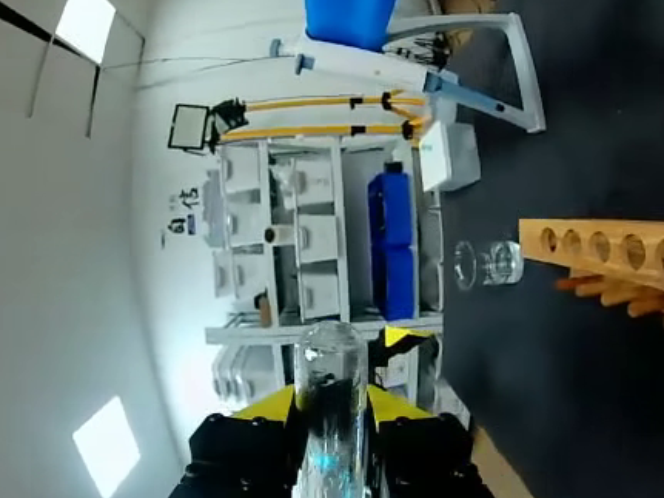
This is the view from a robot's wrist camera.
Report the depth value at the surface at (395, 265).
The camera is 1.8 metres from the surface at (395, 265).
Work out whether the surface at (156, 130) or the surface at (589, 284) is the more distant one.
The surface at (156, 130) is farther.
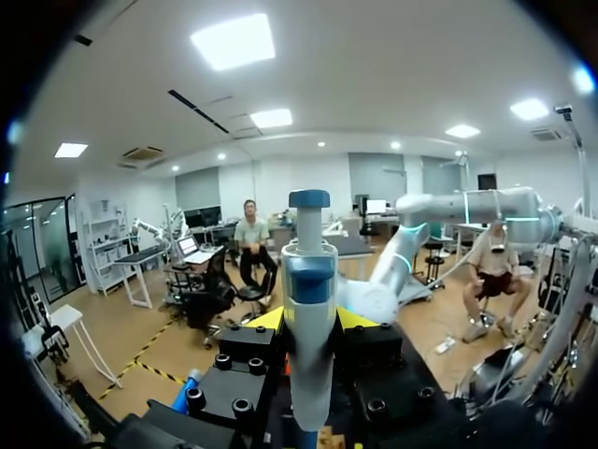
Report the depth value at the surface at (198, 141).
The camera is 3.1 metres from the surface at (198, 141).
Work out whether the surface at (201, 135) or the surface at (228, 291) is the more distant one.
The surface at (201, 135) is farther.
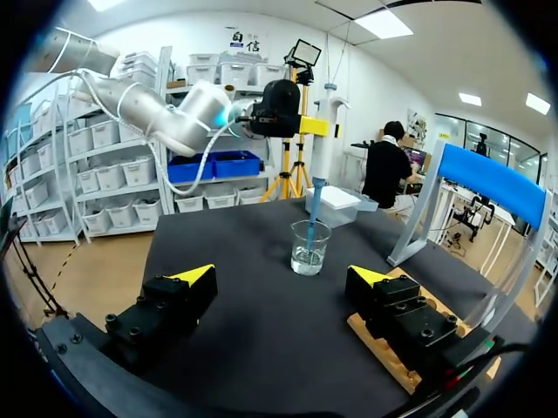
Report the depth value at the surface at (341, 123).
The camera is 2.5 metres from the surface at (341, 123).
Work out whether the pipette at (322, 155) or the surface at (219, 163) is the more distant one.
The surface at (219, 163) is farther.
